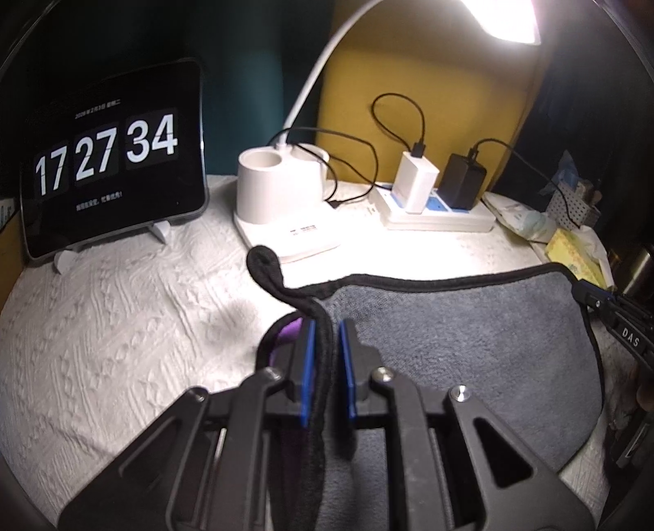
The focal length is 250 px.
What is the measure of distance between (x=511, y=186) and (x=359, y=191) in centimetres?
31.9

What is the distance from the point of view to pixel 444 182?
300 mm

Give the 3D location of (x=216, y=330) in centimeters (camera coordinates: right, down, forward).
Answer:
(-7.6, 4.7, 16.0)

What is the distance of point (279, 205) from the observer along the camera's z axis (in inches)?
9.01

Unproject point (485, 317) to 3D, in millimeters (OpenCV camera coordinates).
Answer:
(114, 38, 149)

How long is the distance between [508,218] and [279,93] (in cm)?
35.0

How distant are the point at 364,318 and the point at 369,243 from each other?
0.13m

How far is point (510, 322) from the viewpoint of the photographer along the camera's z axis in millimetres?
149

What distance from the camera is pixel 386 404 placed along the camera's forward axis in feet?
0.22

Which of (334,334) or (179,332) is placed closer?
(334,334)

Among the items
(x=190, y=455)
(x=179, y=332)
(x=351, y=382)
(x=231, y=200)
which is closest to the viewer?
(x=190, y=455)

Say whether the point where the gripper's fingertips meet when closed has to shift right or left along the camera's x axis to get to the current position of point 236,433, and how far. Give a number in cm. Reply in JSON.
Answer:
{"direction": "left", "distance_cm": 2.2}

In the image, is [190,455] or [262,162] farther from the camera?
[262,162]

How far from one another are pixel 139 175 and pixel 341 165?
24.4 cm

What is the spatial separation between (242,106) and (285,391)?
0.28m

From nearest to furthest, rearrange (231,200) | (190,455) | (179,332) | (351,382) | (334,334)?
(190,455), (351,382), (334,334), (179,332), (231,200)

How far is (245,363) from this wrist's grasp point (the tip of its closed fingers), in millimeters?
62

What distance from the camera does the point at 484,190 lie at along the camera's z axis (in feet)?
1.14

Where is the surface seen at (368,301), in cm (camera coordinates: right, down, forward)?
(2.4, 2.1, 13.9)

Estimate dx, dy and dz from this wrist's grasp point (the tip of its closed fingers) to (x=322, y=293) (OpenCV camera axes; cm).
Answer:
(-0.1, -1.9, 0.3)

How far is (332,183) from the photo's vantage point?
0.32 meters

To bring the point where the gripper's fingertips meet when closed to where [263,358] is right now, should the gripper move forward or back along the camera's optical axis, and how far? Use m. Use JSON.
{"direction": "forward", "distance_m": 0.022}

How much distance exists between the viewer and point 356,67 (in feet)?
0.70

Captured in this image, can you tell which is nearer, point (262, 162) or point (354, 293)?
point (354, 293)

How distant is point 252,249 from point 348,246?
0.398 ft

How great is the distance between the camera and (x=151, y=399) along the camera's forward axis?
0.374ft

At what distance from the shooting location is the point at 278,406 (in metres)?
0.07
